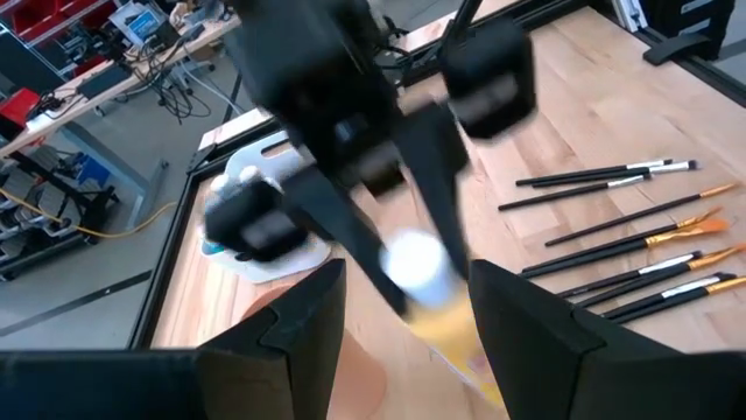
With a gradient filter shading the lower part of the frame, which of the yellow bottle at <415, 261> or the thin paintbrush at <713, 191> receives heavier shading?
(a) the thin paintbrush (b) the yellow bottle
b
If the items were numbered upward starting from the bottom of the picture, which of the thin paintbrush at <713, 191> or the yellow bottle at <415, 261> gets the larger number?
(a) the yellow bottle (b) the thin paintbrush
b
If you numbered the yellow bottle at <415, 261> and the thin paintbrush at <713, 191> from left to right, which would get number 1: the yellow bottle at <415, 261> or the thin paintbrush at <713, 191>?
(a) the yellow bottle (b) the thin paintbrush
a
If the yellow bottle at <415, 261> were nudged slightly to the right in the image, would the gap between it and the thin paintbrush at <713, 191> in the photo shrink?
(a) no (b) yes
b
